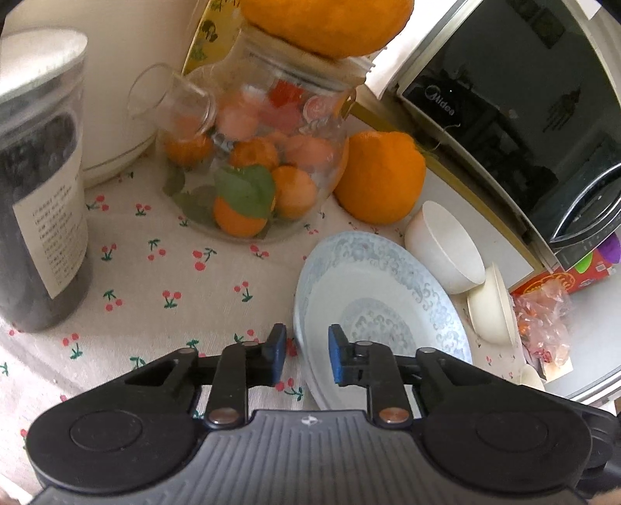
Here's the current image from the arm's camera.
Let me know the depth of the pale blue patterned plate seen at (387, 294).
around 234 millimetres
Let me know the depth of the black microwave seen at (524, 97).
around 205 millimetres
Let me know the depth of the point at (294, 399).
around 151 millimetres
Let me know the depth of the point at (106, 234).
around 144 millimetres
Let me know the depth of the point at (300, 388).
around 157 millimetres
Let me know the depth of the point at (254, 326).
around 164 millimetres
